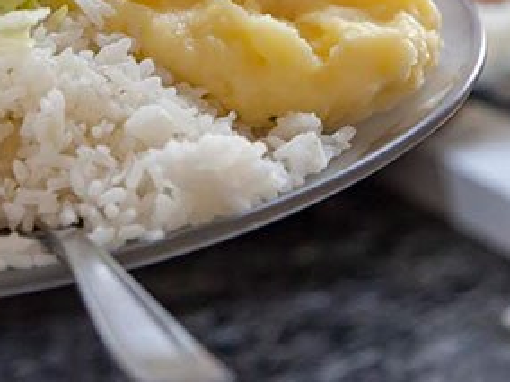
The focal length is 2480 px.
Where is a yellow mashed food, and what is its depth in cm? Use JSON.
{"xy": [286, 22], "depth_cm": 66.7}
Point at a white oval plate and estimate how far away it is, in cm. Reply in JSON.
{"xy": [131, 255], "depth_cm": 60.3}
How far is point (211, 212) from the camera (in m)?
0.608
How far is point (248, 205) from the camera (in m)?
0.608
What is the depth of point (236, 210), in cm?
60.7
